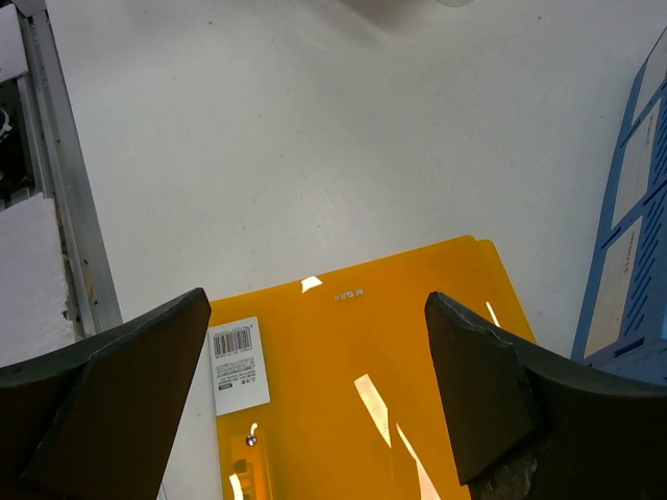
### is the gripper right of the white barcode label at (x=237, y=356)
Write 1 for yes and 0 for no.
1

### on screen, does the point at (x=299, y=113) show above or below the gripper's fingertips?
The point at (x=299, y=113) appears above the gripper's fingertips in the photo.

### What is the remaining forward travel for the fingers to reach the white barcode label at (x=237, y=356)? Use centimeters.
The white barcode label at (x=237, y=356): 6.0cm.

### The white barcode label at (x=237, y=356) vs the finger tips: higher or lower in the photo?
The white barcode label at (x=237, y=356) is lower in the photo.

